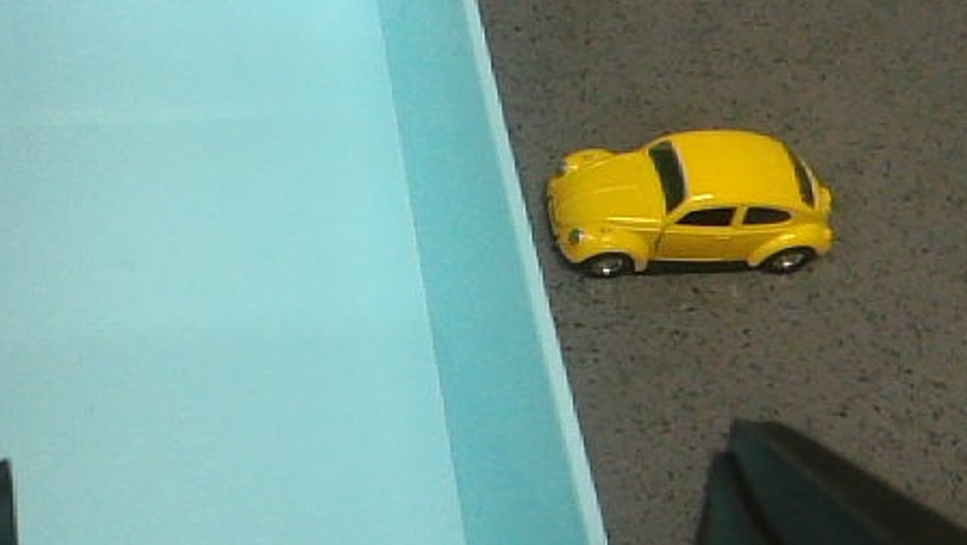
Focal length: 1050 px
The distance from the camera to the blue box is 41.0 cm.
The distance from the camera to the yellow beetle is 36.9 cm.
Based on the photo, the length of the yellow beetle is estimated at 10.2 cm.
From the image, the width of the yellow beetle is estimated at 4.7 cm.
